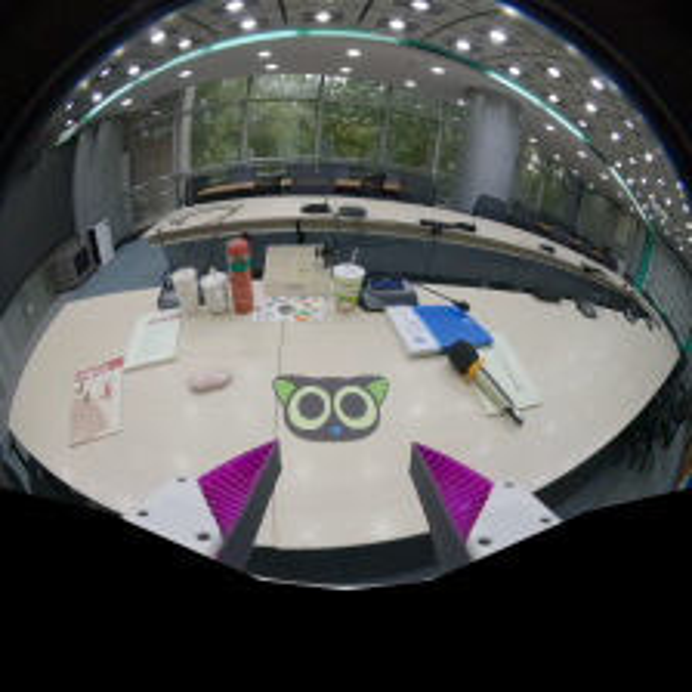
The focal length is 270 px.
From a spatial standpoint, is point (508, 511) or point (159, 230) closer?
point (508, 511)

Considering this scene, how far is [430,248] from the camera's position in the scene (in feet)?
7.491

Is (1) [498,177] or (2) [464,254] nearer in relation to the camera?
(2) [464,254]

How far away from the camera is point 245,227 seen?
64.59 inches

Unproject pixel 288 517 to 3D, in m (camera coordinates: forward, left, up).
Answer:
(0.366, 0.093, -0.279)

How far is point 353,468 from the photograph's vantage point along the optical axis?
45.1 centimetres

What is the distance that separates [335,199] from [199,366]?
2169 millimetres

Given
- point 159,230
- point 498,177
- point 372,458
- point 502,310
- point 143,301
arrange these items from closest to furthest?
point 372,458 → point 143,301 → point 502,310 → point 159,230 → point 498,177

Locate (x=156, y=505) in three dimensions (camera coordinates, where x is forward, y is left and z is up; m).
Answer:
(0.068, 0.073, -0.061)

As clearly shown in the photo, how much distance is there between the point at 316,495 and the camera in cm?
40.3

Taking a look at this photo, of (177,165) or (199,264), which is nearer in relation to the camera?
(199,264)

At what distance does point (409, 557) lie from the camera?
1.001 meters

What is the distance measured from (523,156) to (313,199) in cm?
508.7

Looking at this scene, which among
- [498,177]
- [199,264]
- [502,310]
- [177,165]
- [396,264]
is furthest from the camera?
[177,165]

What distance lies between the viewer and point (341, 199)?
225.7 cm

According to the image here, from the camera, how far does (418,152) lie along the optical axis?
4.445 m

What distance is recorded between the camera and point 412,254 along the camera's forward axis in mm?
2308

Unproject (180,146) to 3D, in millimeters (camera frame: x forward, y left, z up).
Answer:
(3223, 3144, 3762)

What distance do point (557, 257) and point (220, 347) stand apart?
3.006 metres

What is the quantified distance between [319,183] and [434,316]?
7.763 feet

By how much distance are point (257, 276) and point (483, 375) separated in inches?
81.46

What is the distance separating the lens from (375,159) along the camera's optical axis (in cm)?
448.0

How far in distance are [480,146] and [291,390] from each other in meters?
4.271
